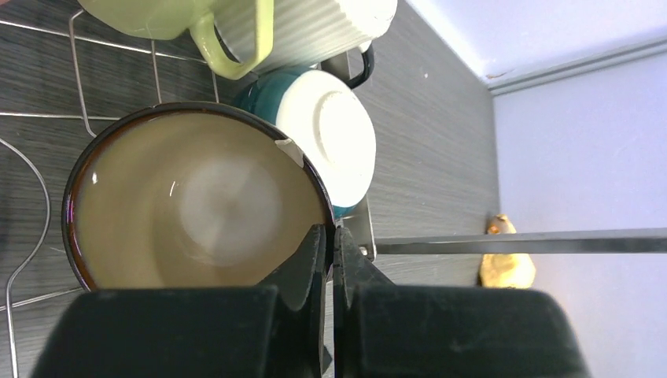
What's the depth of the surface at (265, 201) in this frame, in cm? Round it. 16cm
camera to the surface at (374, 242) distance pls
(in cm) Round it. 29cm
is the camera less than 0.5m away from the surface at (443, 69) Nope
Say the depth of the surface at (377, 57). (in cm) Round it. 47cm
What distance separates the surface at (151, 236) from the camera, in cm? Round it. 16cm
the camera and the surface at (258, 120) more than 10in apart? Nope
